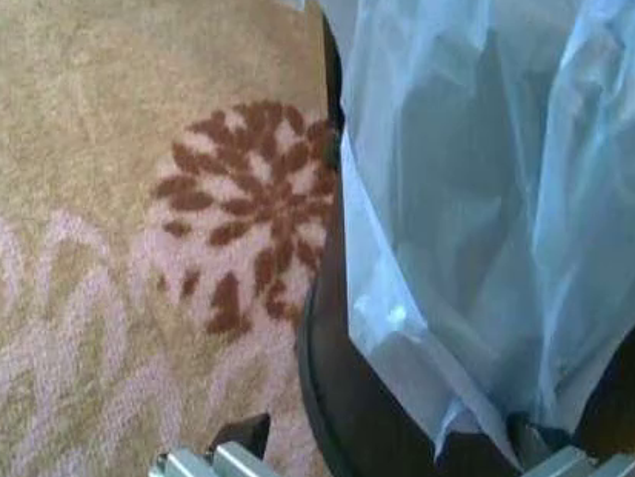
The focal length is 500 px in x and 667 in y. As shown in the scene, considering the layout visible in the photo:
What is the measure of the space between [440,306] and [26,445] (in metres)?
0.266

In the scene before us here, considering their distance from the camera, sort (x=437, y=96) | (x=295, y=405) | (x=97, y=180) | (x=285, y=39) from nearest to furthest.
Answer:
(x=437, y=96) < (x=295, y=405) < (x=97, y=180) < (x=285, y=39)

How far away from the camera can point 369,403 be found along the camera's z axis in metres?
0.275

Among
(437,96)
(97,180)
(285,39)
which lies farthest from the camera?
(285,39)

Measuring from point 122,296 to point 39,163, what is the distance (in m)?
0.122

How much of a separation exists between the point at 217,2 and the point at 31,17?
181 mm

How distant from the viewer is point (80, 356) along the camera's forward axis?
34.0cm

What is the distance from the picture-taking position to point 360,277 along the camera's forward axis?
178mm

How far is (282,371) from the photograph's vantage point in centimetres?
35.5

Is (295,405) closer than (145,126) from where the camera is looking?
Yes

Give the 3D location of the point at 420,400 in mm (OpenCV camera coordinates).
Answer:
(38, 45, 181)

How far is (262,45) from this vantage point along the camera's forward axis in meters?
0.547

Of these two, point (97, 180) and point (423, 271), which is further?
point (97, 180)

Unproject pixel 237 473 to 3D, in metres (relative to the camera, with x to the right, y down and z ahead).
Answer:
(-0.022, 0.050, 0.140)

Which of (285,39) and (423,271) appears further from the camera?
(285,39)

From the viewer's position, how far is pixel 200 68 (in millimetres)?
512

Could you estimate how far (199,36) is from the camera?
53.7 centimetres

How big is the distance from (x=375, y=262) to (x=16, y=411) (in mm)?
261

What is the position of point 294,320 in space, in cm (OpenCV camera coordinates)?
(-1.6, 4.7, 37.7)

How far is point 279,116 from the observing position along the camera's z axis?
49.3cm

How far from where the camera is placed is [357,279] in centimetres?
17.8

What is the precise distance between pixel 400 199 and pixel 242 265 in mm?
252

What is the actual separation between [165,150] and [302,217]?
12.7 centimetres
